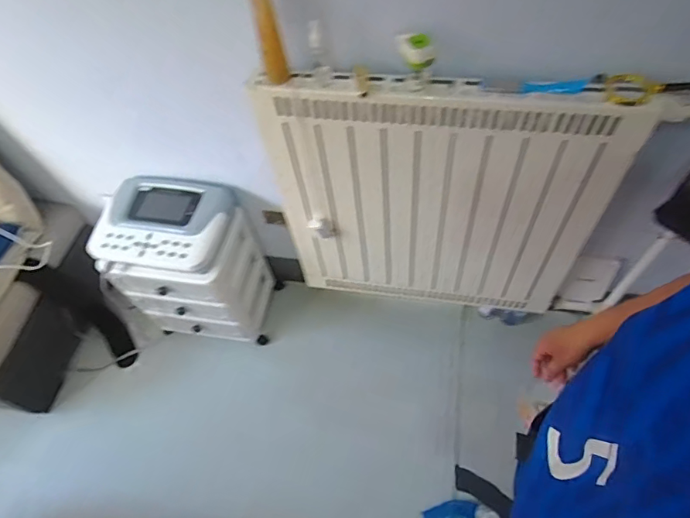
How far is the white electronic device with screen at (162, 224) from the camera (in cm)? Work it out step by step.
Endpoints: (101, 215), (226, 230)
Physical span ≈ 34.0 cm
Apparent span = √((226 - 101)² + (230 - 215)²) = 126 px
Focal length ≈ 450 px
Distance from the camera = focal length · physical span / apparent span = 450 · 34.0 / 126 = 121.4 cm
